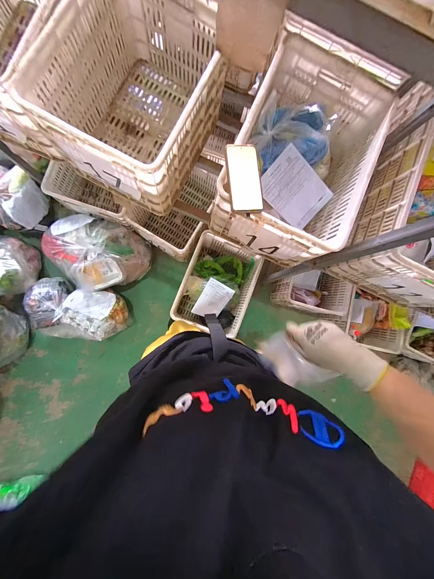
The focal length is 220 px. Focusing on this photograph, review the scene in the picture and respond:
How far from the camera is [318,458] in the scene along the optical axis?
0.648ft

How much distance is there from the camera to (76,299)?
1071 mm

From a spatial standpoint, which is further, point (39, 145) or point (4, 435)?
point (4, 435)

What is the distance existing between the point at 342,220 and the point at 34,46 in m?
0.80

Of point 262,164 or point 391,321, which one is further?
point 391,321

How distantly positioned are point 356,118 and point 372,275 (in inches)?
18.93

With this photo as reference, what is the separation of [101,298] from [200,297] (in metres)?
0.50

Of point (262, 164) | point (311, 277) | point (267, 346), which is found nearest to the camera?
point (267, 346)

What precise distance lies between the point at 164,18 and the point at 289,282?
1046 mm

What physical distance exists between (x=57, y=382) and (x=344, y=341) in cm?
142.2

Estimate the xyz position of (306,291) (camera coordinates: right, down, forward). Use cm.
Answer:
(52.7, 1.0, 129.7)

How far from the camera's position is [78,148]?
535 millimetres

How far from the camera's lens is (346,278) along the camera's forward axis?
2.595 feet

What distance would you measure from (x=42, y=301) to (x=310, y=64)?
133.9 centimetres

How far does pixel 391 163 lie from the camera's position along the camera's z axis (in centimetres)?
68.1

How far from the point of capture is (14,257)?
1063mm

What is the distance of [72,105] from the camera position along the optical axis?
0.60 meters

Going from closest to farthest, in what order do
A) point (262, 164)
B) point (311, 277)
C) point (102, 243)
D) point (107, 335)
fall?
point (262, 164), point (102, 243), point (107, 335), point (311, 277)

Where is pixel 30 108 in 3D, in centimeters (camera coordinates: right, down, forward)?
(-39.1, -37.8, 45.9)

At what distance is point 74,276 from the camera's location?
105.7 cm

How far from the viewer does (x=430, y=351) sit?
1312mm

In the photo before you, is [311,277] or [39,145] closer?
[39,145]

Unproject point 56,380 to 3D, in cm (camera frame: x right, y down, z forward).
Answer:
(-86.4, 49.0, 118.6)
